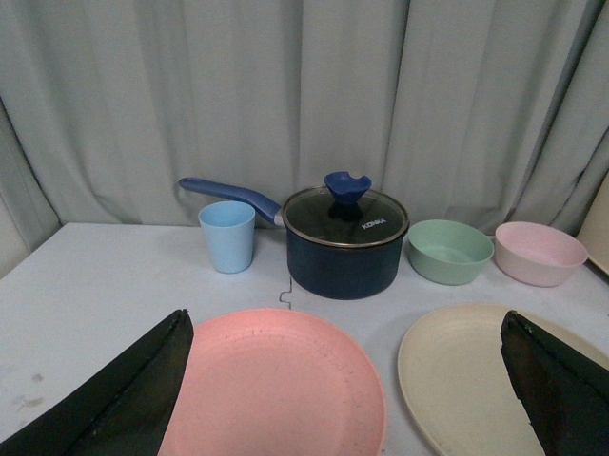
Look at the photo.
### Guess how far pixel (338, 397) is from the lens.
0.366 meters.

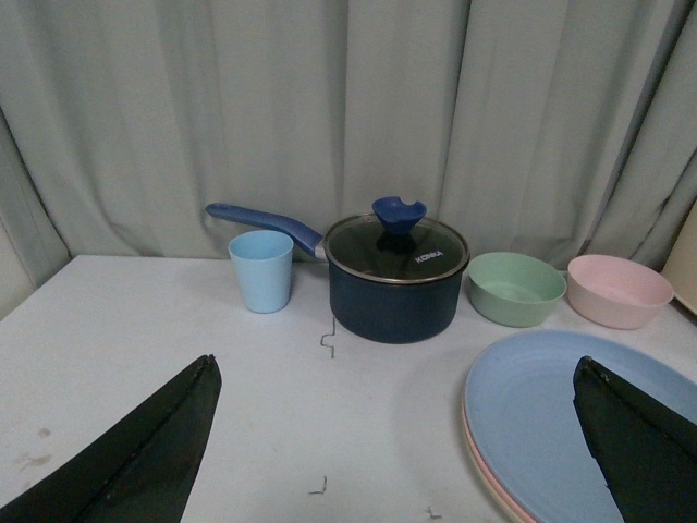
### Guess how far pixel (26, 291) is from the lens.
0.574 meters.

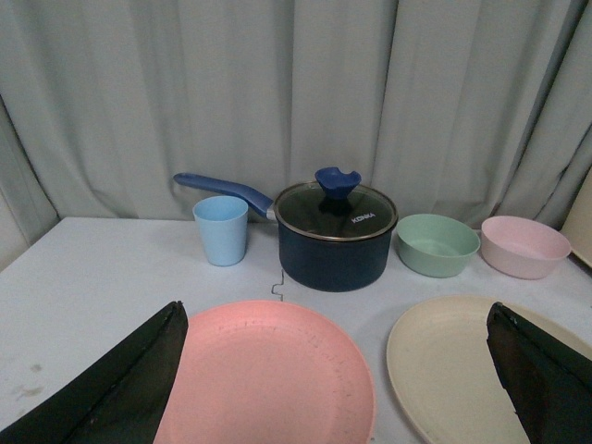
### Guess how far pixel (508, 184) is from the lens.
0.599 meters.

